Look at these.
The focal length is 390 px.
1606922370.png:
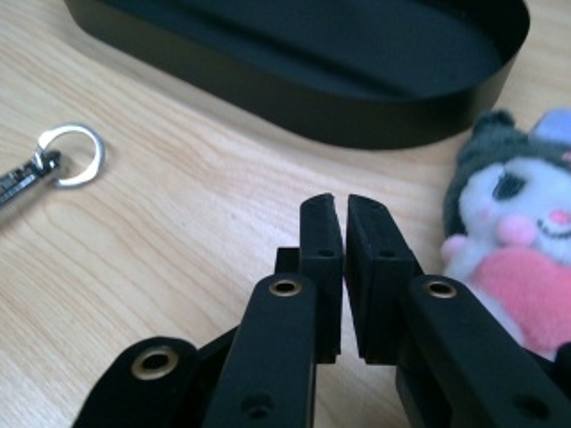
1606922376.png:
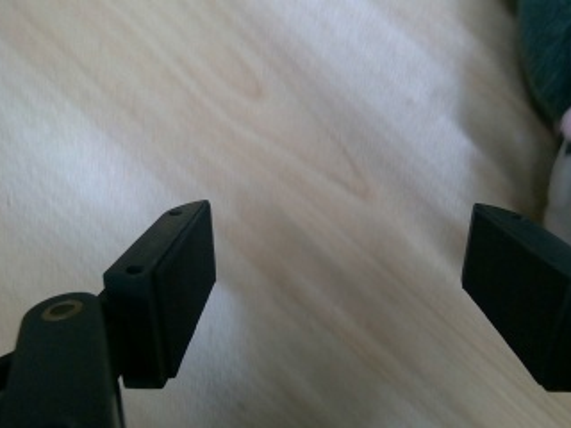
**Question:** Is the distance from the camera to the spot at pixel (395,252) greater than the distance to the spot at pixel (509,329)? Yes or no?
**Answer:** Yes.

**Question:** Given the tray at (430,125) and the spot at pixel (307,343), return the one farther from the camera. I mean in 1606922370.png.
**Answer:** The tray at (430,125).

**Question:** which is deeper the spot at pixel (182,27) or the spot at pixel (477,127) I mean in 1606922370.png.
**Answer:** The spot at pixel (182,27).

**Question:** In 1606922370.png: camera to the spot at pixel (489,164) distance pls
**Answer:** 12.6 centimeters.

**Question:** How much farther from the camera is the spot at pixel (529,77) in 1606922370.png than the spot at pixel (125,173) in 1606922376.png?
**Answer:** 7.2 centimeters.

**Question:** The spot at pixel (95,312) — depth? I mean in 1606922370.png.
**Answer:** 14.1 centimeters.

